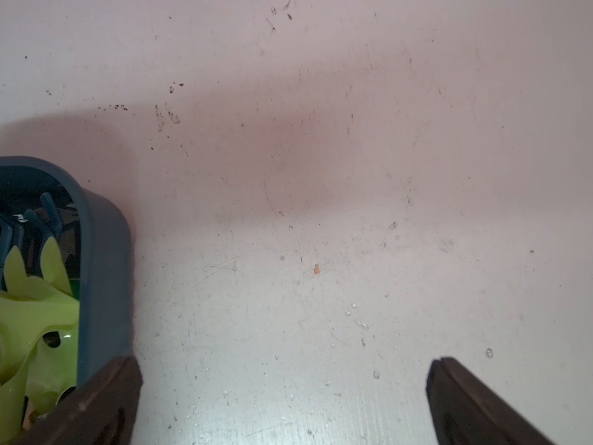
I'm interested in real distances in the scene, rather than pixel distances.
what is distance between the spot at pixel column 507, row 148 and the spot at pixel column 107, row 23
Answer: Roughly 34.3cm
depth from camera for the spot at pixel column 236, row 70
Answer: Roughly 24.1cm
What's the distance to the spot at pixel column 507, row 148 from the camera position?
Answer: Roughly 22.8cm
Need the farther of the spot at pixel column 107, row 23 and the spot at pixel column 546, row 312 from the camera.
Answer: The spot at pixel column 107, row 23
Guess how far the spot at pixel column 74, row 56 is from the lens.
Answer: Roughly 24.6cm
